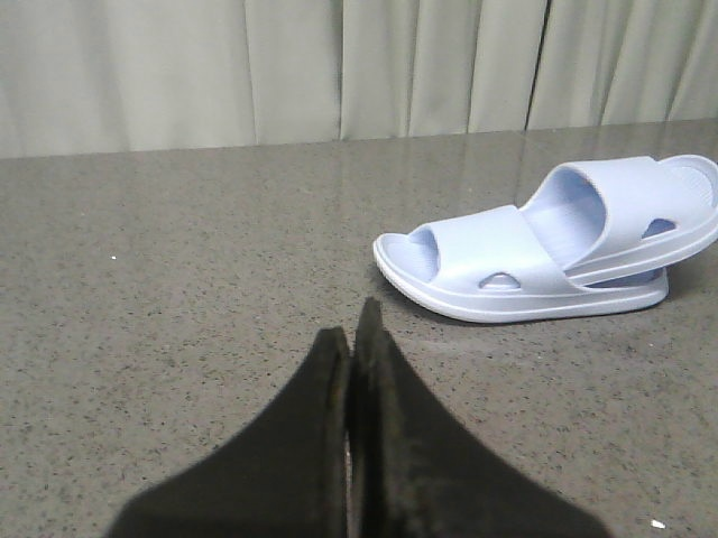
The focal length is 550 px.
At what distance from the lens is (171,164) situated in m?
0.680

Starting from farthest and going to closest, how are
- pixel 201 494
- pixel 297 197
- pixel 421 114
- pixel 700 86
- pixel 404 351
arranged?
pixel 700 86, pixel 421 114, pixel 297 197, pixel 404 351, pixel 201 494

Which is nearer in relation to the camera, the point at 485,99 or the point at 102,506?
the point at 102,506

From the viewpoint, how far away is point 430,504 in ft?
0.198

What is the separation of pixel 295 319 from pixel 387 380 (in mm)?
320

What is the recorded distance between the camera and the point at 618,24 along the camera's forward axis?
2.586 feet

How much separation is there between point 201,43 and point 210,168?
0.150 metres

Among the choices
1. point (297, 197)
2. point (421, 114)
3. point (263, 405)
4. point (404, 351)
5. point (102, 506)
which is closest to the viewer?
point (102, 506)

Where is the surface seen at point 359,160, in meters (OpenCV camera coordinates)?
(-0.001, -0.107, 0.706)

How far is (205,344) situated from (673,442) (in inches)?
11.68

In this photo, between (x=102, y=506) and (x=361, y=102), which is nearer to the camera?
(x=102, y=506)

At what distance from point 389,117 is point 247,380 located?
1.647ft

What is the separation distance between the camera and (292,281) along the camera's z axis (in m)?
0.455

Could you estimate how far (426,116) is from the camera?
2.564 feet

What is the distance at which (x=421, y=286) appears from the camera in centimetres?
40.0

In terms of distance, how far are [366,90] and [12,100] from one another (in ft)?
1.391

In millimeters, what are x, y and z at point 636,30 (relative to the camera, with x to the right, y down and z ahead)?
(397, -306, 796)

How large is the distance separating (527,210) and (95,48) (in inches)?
20.63

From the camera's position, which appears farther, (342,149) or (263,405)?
(342,149)

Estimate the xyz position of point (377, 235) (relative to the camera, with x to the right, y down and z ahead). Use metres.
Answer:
(0.017, -0.008, 0.528)

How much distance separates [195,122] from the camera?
709mm

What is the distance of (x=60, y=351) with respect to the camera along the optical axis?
1.231 feet

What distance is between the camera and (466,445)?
7.6cm
